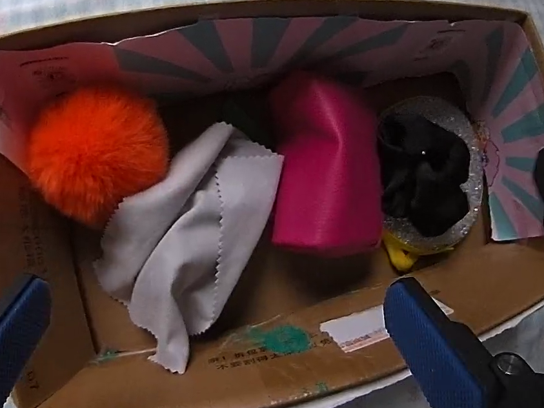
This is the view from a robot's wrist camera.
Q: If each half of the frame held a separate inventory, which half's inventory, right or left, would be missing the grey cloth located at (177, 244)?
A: right
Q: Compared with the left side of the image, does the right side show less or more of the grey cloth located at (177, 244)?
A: less
